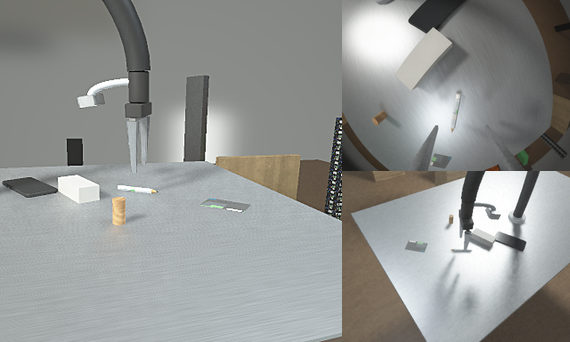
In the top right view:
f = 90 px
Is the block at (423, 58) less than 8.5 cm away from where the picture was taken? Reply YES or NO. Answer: NO.
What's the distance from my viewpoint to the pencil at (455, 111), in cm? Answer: 18.0
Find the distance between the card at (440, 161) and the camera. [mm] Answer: 225
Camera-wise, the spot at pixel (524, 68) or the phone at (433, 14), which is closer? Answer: phone at (433, 14)
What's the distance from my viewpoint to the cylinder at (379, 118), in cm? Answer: 15.9
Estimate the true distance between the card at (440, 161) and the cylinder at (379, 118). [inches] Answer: 8.6
